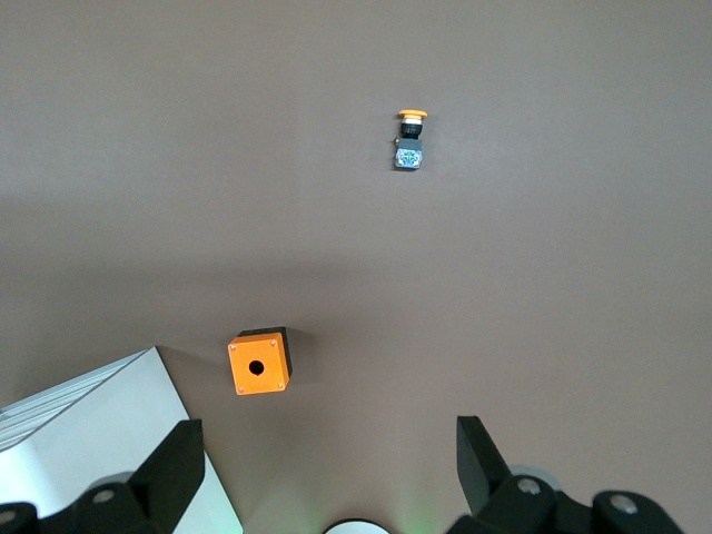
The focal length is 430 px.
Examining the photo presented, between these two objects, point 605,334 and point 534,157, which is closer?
point 534,157

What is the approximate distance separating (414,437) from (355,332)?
0.200 meters

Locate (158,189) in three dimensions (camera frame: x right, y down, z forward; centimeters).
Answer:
(-29.7, -11.8, 63.6)

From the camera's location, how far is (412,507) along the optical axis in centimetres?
71.1

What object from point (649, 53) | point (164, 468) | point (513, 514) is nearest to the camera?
point (513, 514)

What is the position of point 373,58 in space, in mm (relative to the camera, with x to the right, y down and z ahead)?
(20, -292, 595)

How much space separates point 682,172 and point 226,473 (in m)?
0.838

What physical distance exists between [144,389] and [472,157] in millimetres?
569

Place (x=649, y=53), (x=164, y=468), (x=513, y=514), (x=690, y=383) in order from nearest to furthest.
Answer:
(x=513, y=514), (x=164, y=468), (x=649, y=53), (x=690, y=383)

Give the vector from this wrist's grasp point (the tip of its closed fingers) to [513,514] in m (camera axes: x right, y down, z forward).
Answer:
(0.045, -0.006, -0.070)

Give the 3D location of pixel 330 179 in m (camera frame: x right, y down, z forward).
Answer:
(-0.040, -0.129, 0.625)

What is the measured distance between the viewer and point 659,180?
0.609 meters

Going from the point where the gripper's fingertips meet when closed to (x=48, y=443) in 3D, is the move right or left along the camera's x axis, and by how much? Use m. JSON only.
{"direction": "left", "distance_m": 0.295}

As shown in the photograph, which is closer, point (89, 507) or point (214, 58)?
point (89, 507)

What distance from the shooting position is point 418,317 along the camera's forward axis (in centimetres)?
65.5

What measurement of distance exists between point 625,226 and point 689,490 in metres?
0.446

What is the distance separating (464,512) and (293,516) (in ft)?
0.942

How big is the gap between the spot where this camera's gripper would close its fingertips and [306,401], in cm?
54.7

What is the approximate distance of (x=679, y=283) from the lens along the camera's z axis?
2.073 feet

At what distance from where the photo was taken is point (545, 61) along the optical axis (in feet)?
1.927

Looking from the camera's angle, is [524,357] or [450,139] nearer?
[450,139]

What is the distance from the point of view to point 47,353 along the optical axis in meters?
0.685

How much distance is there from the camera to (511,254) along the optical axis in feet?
2.079

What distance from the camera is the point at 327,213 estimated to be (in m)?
0.633

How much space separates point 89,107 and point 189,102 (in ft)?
0.487

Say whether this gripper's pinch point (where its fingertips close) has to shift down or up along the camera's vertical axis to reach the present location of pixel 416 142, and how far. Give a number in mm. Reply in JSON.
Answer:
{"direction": "up", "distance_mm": 231}

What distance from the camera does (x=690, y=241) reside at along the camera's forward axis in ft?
2.039
